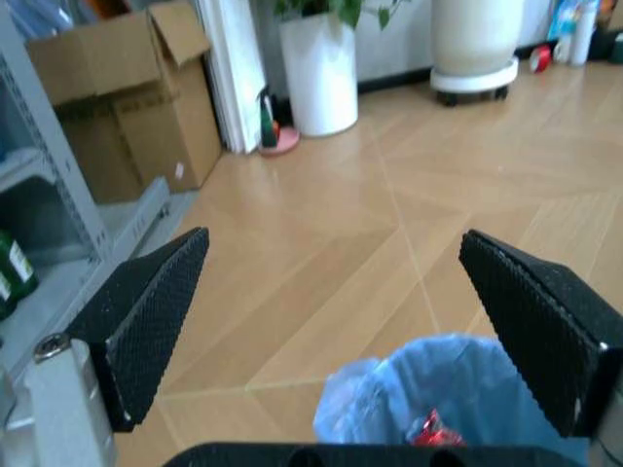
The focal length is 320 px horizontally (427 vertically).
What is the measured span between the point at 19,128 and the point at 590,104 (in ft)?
6.548

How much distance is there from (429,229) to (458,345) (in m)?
0.623

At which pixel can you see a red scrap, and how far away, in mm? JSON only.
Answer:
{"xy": [434, 427], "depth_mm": 355}

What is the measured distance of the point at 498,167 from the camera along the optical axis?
1.096 meters

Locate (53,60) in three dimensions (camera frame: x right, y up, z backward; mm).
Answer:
(-962, 490, -1172)

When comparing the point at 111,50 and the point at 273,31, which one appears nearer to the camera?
the point at 111,50

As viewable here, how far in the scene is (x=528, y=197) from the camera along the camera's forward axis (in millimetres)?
952

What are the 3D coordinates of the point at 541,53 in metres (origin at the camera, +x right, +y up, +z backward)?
(1.241, 0.728, -1.667)

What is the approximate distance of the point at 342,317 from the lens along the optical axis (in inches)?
29.61

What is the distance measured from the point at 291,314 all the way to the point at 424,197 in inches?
21.98

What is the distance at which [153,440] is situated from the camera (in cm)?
62.7

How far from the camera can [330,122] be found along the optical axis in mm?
1581

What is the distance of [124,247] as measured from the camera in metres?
1.002

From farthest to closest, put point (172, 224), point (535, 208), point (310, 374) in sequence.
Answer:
point (172, 224)
point (535, 208)
point (310, 374)

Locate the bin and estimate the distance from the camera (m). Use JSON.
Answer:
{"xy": [458, 399], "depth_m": 0.359}

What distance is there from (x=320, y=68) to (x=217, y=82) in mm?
510

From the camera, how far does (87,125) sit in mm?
1309

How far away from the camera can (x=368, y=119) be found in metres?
1.691

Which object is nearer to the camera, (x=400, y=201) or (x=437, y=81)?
(x=400, y=201)
